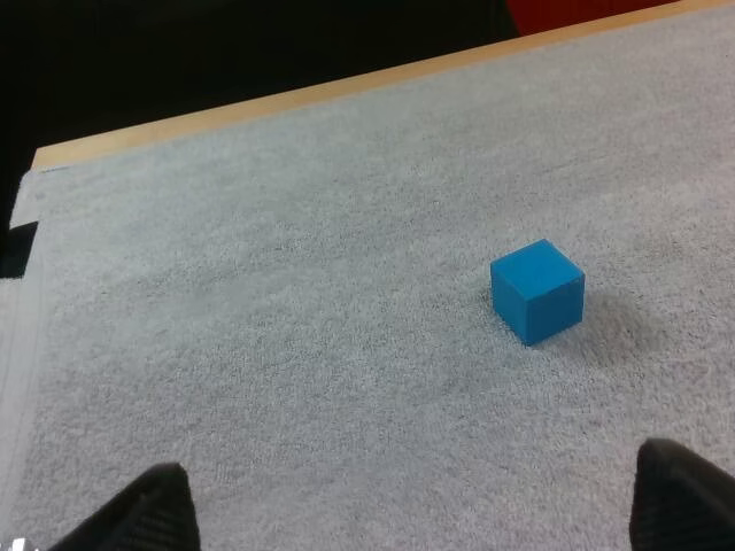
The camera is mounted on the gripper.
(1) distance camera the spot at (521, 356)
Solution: roughly 414 mm
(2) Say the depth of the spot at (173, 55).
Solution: roughly 948 mm
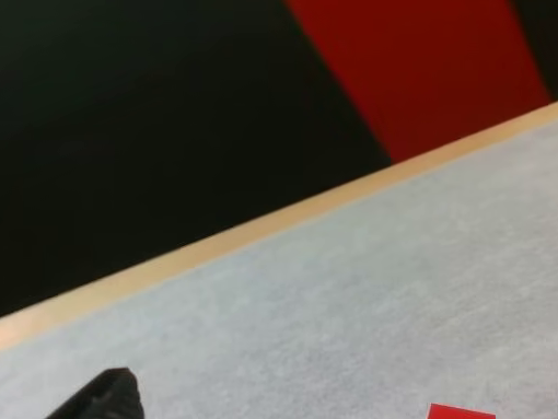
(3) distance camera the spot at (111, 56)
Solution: roughly 896 mm
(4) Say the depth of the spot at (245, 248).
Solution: roughly 700 mm
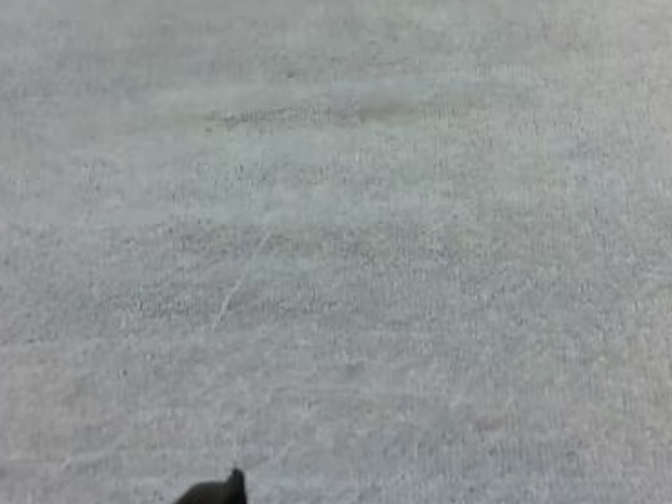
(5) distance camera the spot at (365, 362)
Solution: roughly 420 mm
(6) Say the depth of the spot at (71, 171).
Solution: roughly 536 mm
